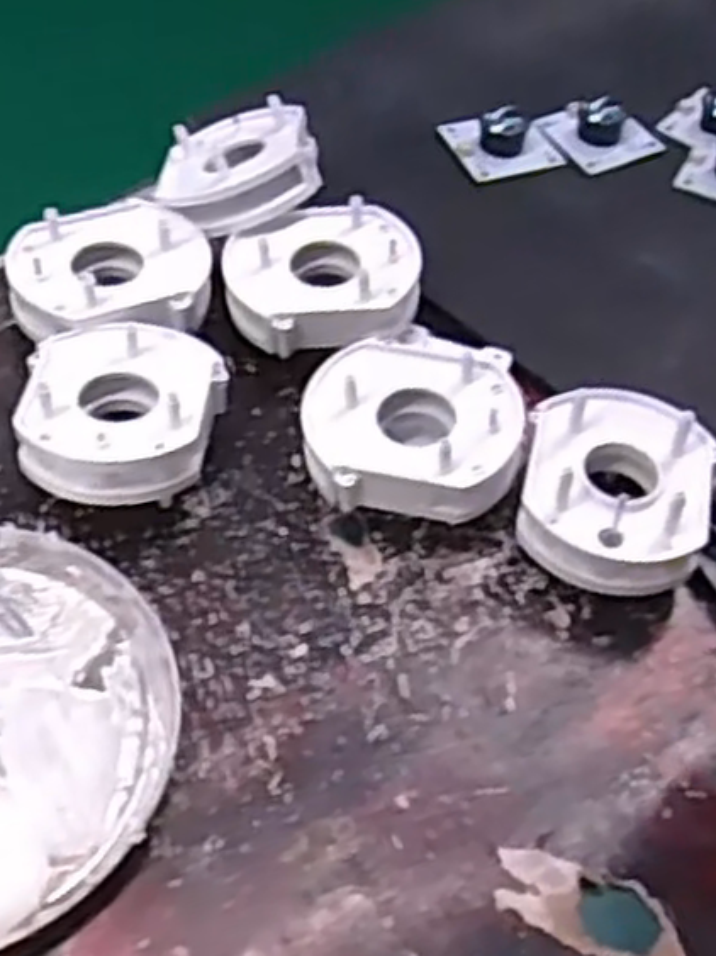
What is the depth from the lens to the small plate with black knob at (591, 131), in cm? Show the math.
Edges: (534, 121), (665, 151)
Real span across the line of sight ≈ 6.1 cm
Apparent span = √((665 − 534)² + (151 − 121)²) = 134 px
Focal length ≈ 1220 px
Distance from the camera = focal length × real span / apparent span = 1220 × 6.1 / 134 = 55.5 cm
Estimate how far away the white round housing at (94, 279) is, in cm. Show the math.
Edges: (4, 275), (213, 261)
Real span across the line of sight ≈ 7.8 cm
Apparent span = √((213 − 4)² + (275 − 261)²) = 209 px
Distance from the camera = focal length × real span / apparent span = 1220 × 7.8 / 209 = 45.5 cm
